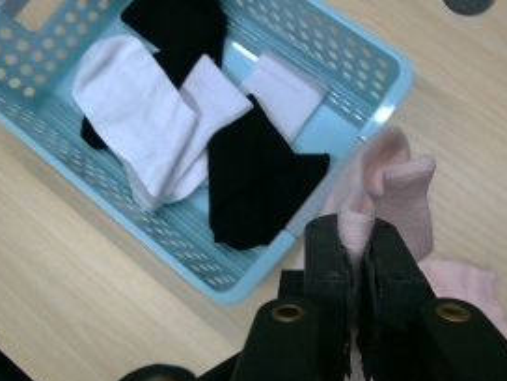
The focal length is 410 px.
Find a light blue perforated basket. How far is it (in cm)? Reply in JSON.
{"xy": [10, 62], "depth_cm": 33.4}
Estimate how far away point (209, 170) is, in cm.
33.9
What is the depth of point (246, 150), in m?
0.340
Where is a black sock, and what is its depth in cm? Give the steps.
Pixel: (265, 178)
Opposite edges: (212, 228), (282, 138)
Size in the image = sqrt((282 - 212)^2 + (228 - 138)^2) = 114 px
Actual size: about 9.5 cm
Depth = focal length * actual size / size in the image = 410 * 9.5 / 114 = 34.2 cm
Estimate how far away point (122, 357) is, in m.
0.348
